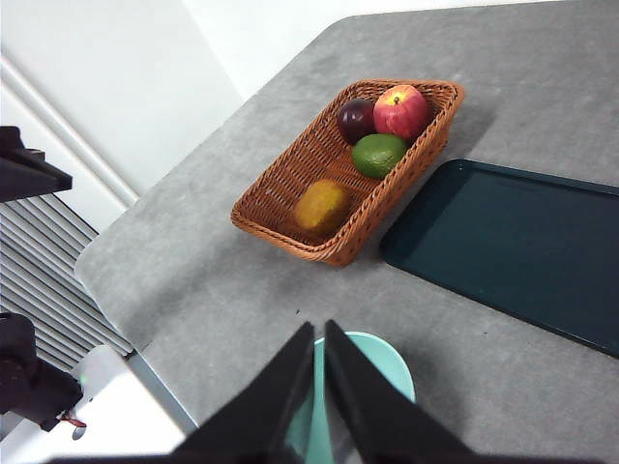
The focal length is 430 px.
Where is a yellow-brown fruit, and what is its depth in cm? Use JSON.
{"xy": [323, 206], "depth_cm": 49.6}
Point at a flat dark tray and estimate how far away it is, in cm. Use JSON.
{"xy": [512, 242], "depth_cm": 42.4}
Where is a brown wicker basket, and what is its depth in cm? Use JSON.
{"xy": [291, 174], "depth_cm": 59.6}
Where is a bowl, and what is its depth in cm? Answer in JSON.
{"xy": [397, 367], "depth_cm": 34.2}
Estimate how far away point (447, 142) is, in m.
0.563
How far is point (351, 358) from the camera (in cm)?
9.7
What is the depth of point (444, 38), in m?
0.739
